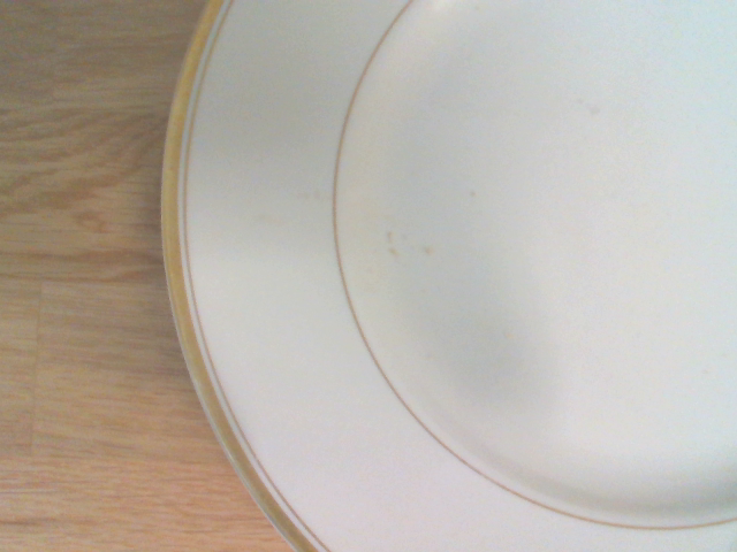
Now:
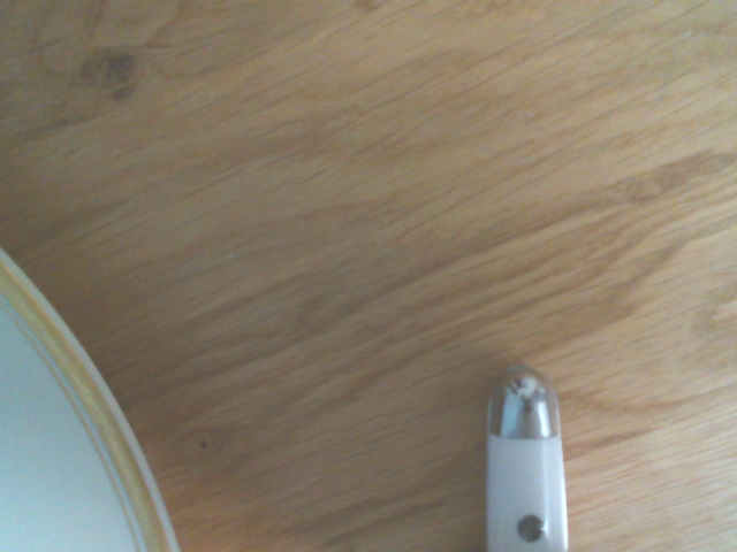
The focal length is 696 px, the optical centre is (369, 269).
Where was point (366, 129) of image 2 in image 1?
out of view
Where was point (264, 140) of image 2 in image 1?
out of view
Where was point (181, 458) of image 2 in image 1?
out of view
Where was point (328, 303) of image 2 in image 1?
out of view
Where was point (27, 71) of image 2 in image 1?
out of view
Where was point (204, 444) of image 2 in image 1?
out of view
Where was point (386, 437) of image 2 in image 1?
out of view
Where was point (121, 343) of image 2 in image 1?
out of view
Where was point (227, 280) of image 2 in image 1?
out of view
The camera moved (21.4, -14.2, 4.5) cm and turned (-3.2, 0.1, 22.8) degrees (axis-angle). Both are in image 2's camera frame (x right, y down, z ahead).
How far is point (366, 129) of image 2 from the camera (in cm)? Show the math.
In image 1: out of view, so can't triangulate
Depth by eye ~ 14.1 cm
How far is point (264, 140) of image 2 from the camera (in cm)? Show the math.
In image 1: out of view, so can't triangulate
Depth by eye ~ 14.1 cm
